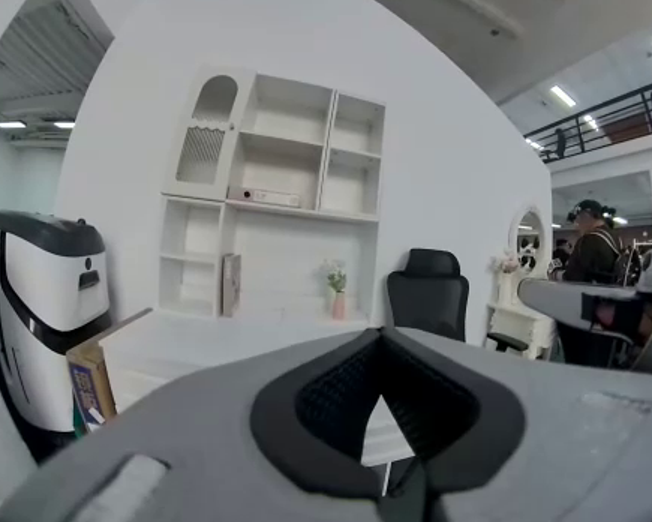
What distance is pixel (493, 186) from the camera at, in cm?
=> ~142.4 centimetres
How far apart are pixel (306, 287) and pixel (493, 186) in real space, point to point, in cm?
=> ~162.4 centimetres
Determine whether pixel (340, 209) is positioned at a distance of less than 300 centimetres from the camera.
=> yes
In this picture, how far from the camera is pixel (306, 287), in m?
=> ~1.319 metres
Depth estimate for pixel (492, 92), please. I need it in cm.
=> ~325.7 centimetres
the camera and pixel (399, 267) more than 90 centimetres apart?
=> yes
